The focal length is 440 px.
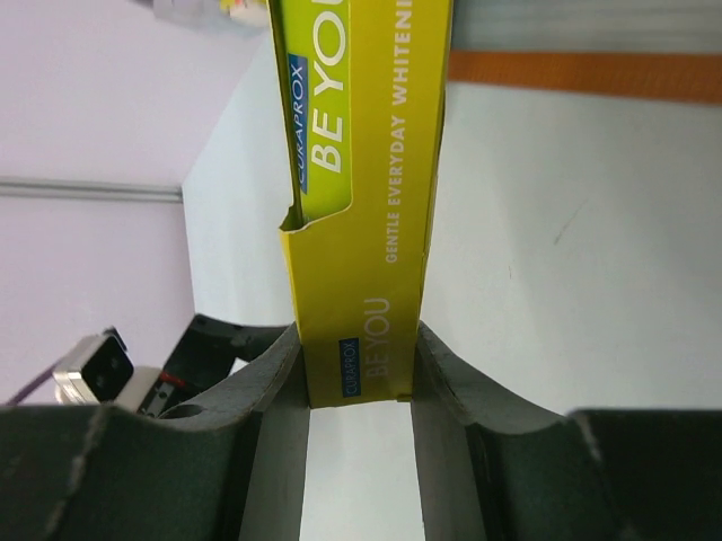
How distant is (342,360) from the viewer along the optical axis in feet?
0.391

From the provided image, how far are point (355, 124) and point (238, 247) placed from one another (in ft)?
2.195

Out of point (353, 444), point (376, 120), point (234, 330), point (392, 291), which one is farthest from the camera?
point (353, 444)

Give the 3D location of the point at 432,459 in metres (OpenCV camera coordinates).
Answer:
(0.014, 0.038, 0.091)

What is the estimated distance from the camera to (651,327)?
22.0cm

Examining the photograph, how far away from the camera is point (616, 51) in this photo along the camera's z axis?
0.222 meters

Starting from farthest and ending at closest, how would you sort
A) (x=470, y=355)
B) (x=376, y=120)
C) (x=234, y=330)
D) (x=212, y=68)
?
(x=212, y=68) → (x=234, y=330) → (x=470, y=355) → (x=376, y=120)

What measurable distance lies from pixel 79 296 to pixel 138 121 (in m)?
0.388

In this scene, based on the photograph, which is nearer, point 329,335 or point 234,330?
point 329,335

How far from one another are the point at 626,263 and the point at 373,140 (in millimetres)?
199

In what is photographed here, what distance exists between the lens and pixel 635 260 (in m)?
0.226

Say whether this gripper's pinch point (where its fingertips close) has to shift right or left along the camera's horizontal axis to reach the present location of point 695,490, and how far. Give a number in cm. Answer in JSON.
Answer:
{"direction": "right", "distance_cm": 2.4}

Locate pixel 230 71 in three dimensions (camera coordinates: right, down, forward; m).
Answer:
(-0.203, -0.304, 0.657)

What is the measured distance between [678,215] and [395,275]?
178mm

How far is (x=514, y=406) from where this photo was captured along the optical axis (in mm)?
73

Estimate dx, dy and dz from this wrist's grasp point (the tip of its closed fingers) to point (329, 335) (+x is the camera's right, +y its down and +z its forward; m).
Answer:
(-0.008, -0.001, -0.036)

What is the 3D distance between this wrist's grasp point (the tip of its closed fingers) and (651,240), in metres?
0.163

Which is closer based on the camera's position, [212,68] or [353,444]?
[353,444]

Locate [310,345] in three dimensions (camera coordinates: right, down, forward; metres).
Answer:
(-0.014, 0.019, 0.115)

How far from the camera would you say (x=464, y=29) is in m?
0.304

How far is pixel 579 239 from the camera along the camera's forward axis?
0.820ft

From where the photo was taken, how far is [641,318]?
224mm

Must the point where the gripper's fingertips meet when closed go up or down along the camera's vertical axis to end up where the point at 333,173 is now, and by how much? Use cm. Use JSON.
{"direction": "up", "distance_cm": 3.8}

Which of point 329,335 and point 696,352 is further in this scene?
point 696,352

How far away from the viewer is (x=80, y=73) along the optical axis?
60.5cm

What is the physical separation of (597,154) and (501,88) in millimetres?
84

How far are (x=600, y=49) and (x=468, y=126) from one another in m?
0.100
